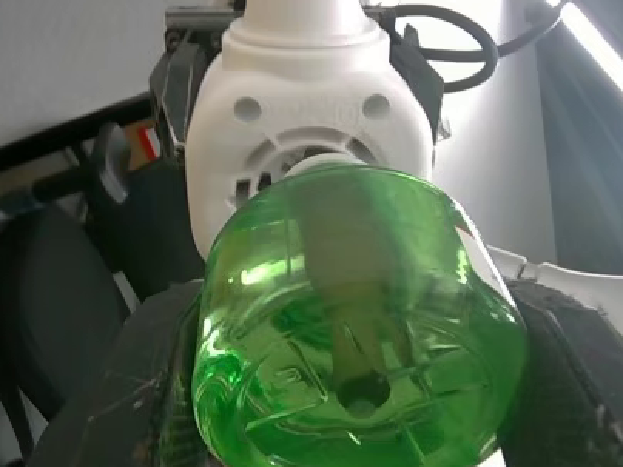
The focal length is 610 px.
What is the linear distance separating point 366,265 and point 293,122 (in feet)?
0.202

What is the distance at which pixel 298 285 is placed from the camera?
0.072m

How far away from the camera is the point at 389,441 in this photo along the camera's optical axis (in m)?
0.080

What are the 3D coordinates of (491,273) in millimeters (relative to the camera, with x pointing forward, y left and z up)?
(78, -23, -5)

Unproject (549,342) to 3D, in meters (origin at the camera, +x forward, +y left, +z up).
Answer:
(0.074, -0.029, -0.013)

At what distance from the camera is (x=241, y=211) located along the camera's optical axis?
92 mm

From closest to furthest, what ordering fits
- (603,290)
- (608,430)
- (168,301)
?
(608,430) < (168,301) < (603,290)

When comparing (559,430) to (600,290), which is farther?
(600,290)

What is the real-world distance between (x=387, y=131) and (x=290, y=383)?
2.78 inches

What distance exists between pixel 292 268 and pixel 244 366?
0.013m

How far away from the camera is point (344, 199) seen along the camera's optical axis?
8.3cm

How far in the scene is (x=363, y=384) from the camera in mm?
77

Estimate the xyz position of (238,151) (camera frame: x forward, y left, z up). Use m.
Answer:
(0.131, 0.016, 0.018)

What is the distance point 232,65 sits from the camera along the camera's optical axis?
12.6 cm

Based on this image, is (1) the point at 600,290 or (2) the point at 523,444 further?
(1) the point at 600,290

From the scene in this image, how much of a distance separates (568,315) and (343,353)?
0.096 feet

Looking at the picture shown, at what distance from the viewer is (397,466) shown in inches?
3.19

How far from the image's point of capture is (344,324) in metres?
0.073

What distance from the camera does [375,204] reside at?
0.082 m

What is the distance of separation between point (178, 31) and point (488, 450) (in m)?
0.149

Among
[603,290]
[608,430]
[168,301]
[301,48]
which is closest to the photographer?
[608,430]

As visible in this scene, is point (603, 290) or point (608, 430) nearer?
point (608, 430)

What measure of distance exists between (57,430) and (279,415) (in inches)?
1.09
